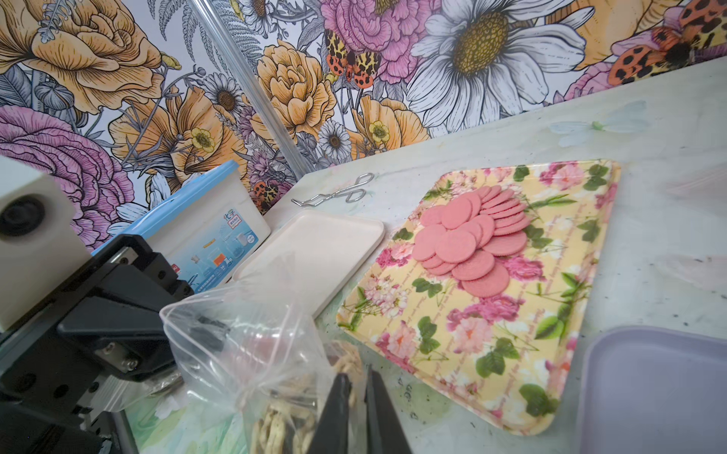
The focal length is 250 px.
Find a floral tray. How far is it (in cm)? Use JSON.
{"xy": [490, 349], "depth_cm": 21.1}
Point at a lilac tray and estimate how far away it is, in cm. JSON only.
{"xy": [652, 405], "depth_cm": 14.8}
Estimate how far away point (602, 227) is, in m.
0.228
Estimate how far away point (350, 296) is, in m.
0.320
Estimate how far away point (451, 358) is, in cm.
22.1
